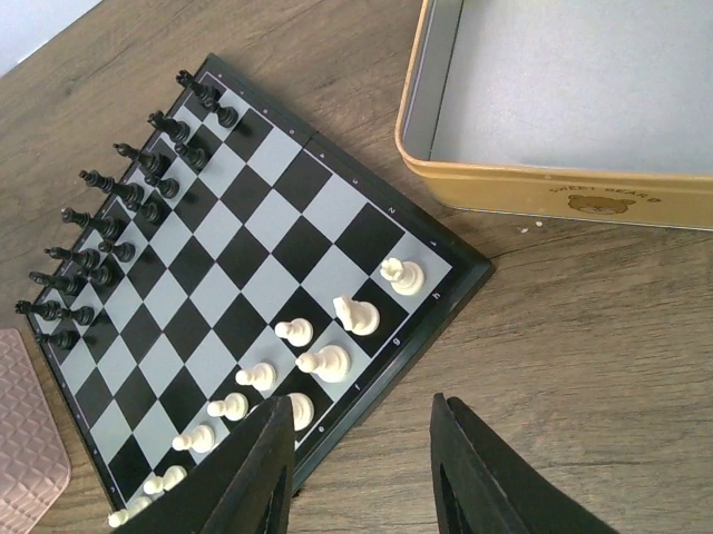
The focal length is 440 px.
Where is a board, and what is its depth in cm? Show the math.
Position in the image: (285, 227)
Edges: (105, 489), (352, 159)
Size in the image = sqrt((352 - 105)**2 + (489 - 159)**2) = 412 px
Actual size ~ 27.7 cm
Depth = focal length * actual size / size in the image = 440 * 27.7 / 412 = 29.6 cm
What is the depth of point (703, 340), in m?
0.185
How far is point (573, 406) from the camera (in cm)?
20.1
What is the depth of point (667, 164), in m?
0.202
